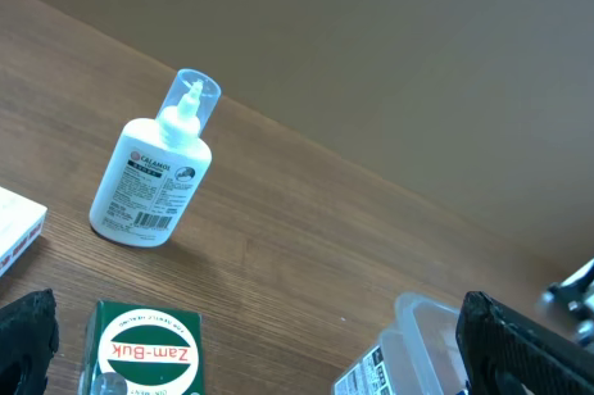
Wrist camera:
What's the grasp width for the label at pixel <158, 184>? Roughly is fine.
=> 5 centimeters.
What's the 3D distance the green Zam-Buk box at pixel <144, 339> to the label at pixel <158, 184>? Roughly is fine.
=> 10 centimeters.
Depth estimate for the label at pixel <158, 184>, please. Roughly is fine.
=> 28 centimeters.
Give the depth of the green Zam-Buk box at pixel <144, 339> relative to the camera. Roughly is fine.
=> 24 centimeters.
